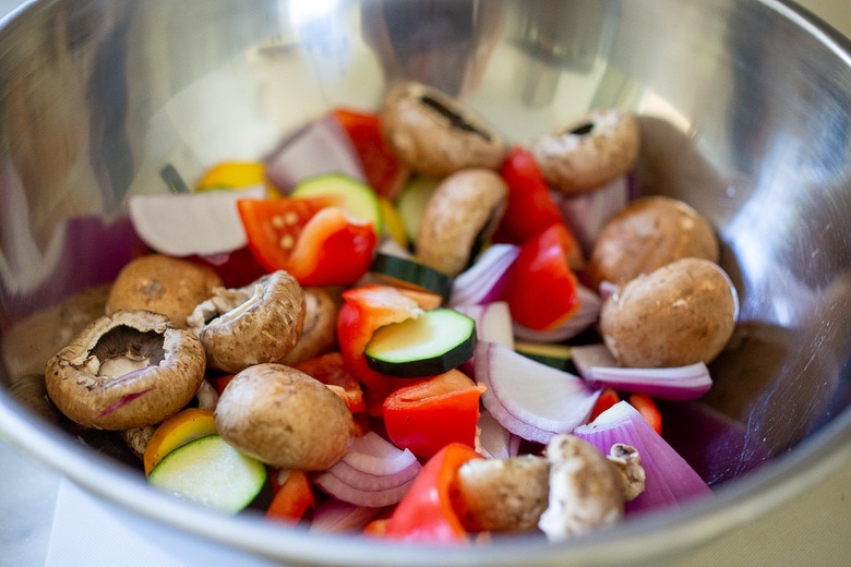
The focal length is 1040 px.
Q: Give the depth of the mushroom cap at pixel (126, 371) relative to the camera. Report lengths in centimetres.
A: 32.9 centimetres
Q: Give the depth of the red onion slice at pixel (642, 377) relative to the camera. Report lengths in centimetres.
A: 35.8 centimetres
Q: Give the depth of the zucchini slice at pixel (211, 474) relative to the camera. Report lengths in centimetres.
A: 30.7 centimetres
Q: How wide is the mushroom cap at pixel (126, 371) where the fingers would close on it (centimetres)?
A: 4.9 centimetres
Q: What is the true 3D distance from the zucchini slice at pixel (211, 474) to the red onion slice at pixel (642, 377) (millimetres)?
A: 149 millimetres
